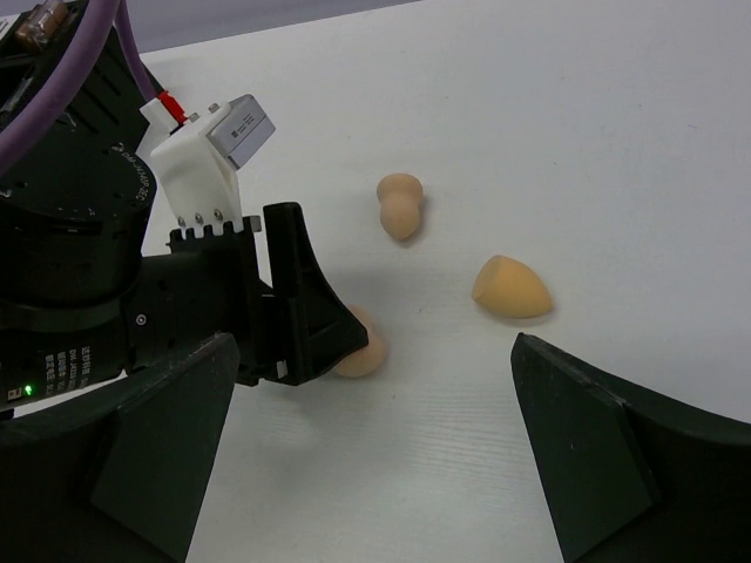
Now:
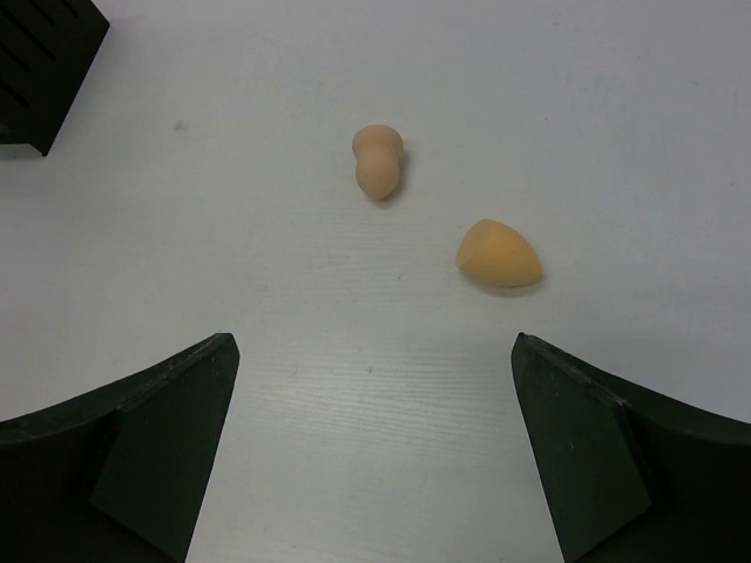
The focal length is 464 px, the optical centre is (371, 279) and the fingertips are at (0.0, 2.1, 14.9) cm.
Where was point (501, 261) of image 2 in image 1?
[512, 293]
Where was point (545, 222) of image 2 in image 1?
[555, 257]
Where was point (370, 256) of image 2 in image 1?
[393, 291]
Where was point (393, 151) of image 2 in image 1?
[414, 196]
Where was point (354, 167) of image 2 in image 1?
[379, 210]
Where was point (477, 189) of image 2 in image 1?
[491, 228]
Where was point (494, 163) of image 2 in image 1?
[507, 205]
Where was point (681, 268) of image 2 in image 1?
[684, 298]
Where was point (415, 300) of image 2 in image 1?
[435, 331]
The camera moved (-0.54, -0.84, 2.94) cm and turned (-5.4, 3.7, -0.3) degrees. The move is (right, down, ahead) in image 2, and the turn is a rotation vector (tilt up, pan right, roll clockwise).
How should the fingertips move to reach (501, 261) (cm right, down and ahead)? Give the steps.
Match in image 1: (512, 293)
Lens distortion: small
With the camera's turn undone = (512, 293) rotated by (5.4, -3.7, 0.3) degrees = (480, 250)
Disparity in x = 480 − 501 = -21 px
Pixels from centre = 480 − 371 = 109 px
Depth = (focal length × move right − pixels from centre × move ahead) / disparity = (464 × (-0.54) − 109 × 2.94) / (-21) = (-250.56 − 320.46) / (-21) = -571.02 / (-21) = 27.2 cm
Right of the camera = (x − centre x) × depth / focal length = (501 − 371) × 27.2 / 464 = 7.6 cm
Down from the camera = (y − centre y) × depth / focal length = (261 − 279) × 27.2 / 464 = -1.1 cm
Offset = (right, down, depth) − fingertips = (7.6, -1.1, 27.2) − (0.0, 2.1, 14.9) = (7.6, -3.2, 12.3) cm
Between the fingers? no
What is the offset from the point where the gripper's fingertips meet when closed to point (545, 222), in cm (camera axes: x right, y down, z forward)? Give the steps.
Match in image 1: (555, 257)
Lens distortion: small
With the camera's turn undone = (555, 257) rotated by (5.4, -3.7, 0.3) degrees = (523, 215)
Disparity in x = 523 − 545 = -22 px
Pixels from centre = 523 − 371 = 152 px
Depth = (focal length × move right − pixels from centre × move ahead) / disparity = (464 × (-0.54) − 152 × 2.94) / (-22) = (-250.56 − 446.88) / (-22) = -697.44 / (-22) = 31.7 cm
Right of the camera = (x − centre x) × depth / focal length = (545 − 371) × 31.7 / 464 = 11.9 cm
Down from the camera = (y − centre y) × depth / focal length = (222 − 279) × 31.7 / 464 = -3.9 cm
Offset = (right, down, depth) − fingertips = (11.9, -3.9, 31.7) − (0.0, 2.1, 14.9) = (11.9, -6.0, 16.8) cm
Between the fingers? no
